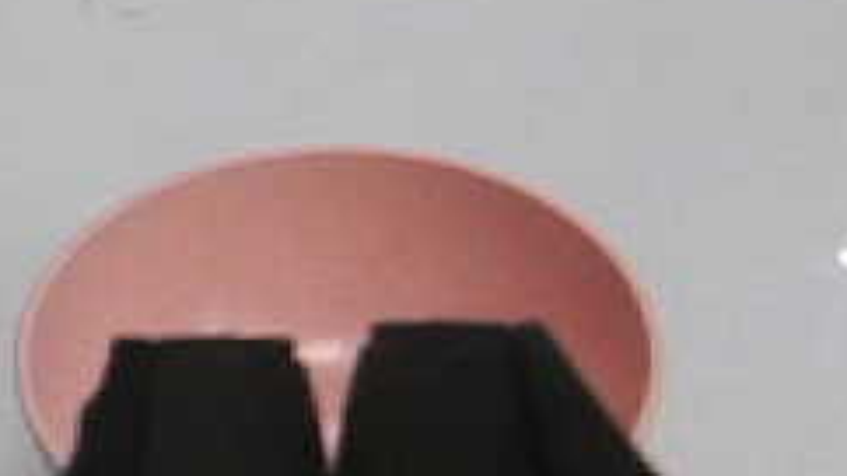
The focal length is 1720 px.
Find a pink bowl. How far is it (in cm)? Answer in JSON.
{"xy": [306, 243], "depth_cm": 42.7}
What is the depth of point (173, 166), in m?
0.521
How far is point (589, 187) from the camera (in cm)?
51.0
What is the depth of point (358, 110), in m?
0.548
